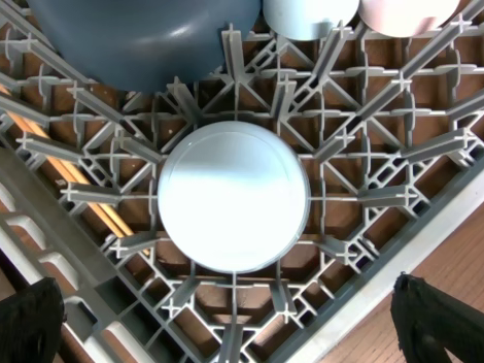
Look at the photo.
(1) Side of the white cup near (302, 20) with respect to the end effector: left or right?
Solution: The white cup near (302, 20)? right.
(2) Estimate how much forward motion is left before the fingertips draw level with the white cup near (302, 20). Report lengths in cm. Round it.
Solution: The white cup near (302, 20) is 21 cm ahead.
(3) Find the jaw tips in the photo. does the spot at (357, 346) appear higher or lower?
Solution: In the photo, the spot at (357, 346) appears lower than the jaw tips.
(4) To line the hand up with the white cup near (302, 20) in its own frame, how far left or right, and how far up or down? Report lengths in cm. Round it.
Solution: You'd move 6 cm right and 8 cm up.
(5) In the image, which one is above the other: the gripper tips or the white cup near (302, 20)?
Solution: In the image, the white cup near (302, 20) is above the gripper tips.
